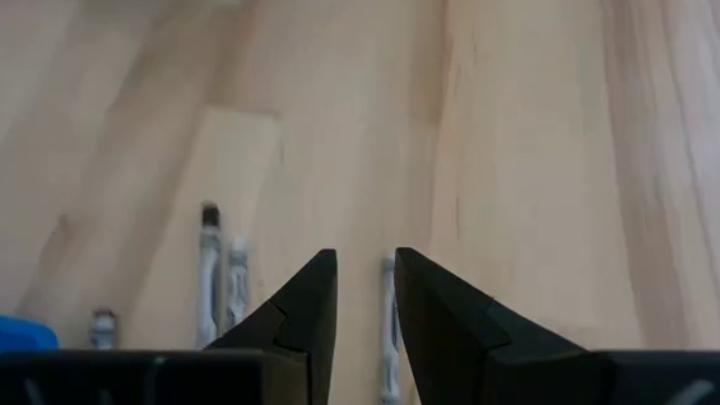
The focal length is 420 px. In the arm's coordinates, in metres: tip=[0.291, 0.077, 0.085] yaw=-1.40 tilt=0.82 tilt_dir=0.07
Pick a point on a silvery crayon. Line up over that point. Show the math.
Silvery crayon: at (388, 336)
Spot straight below the gripper: (332, 319)
Error right in the image ≈ 0.026 m
Error up in the image ≈ -0.008 m
Image right, in the arm's axes = (cos(yaw), sin(yaw)) = (cos(-1.40), sin(-1.40)) = (0.170, -0.985)
Image up, in the arm's axes = (-sin(yaw), cos(yaw)) = (0.985, 0.170)
Move = error right × image right + error up × image up = 0.026 × (0.170, -0.985) + (-0.008) × (0.985, 0.170) = (-0.003, -0.027) m
Goal = tip + move = (0.291, 0.077) + (-0.003, -0.027) = (0.288, 0.050) m
Distance to move = √((-0.003)² + (-0.027)²) = 0.027 m
Already lined up (within 0.02 m)? 0.027 ≥ 0.02, so no
